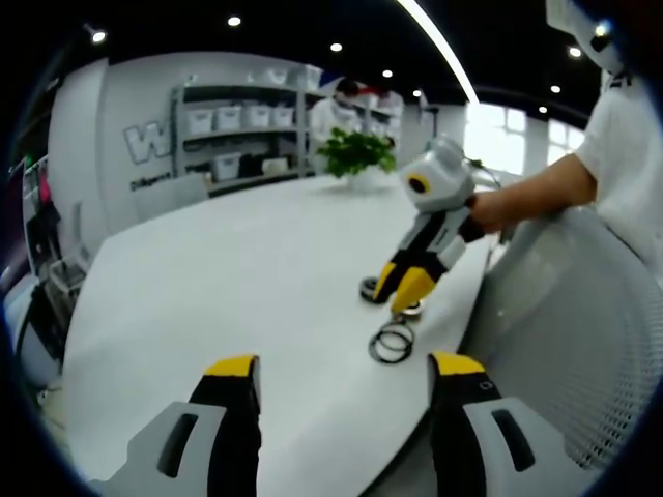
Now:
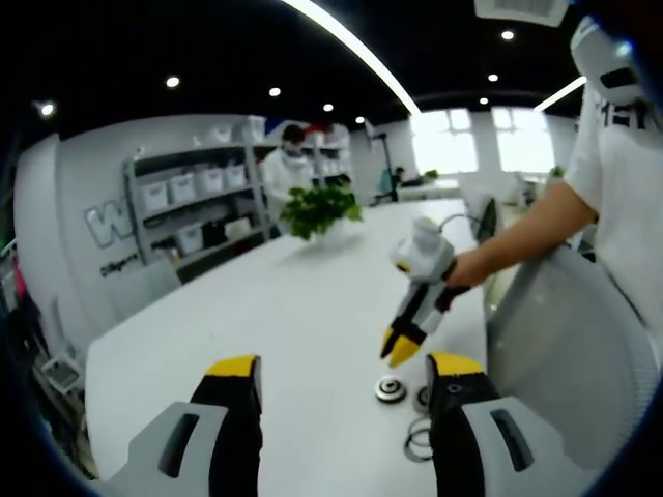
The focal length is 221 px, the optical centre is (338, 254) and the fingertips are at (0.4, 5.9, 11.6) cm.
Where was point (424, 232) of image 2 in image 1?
[450, 145]
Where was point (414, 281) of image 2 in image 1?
[426, 210]
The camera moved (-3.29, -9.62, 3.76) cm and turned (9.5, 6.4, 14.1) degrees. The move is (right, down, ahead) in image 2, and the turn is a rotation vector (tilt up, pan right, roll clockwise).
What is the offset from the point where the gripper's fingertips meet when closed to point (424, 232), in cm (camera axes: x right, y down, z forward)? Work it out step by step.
Same point in image 1: (450, 145)
Lens distortion: too large to triangulate
Depth ≈ 25.9 cm
Right of the camera ≈ 10.7 cm
Down from the camera ≈ -2.8 cm
Offset = (right, down, depth) − fingertips = (10.7, -2.8, 25.9) − (0.4, 5.9, 11.6) = (10.3, -8.7, 14.3) cm
Between the fingers? no
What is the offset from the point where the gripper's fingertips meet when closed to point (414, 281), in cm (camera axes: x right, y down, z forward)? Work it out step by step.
Same point in image 1: (426, 210)
Lens distortion: too large to triangulate
Depth ≈ 31.8 cm
Right of the camera ≈ 11.6 cm
Down from the camera ≈ 4.0 cm
Offset = (right, down, depth) − fingertips = (11.6, 4.0, 31.8) − (0.4, 5.9, 11.6) = (11.2, -1.9, 20.2) cm
Between the fingers? no
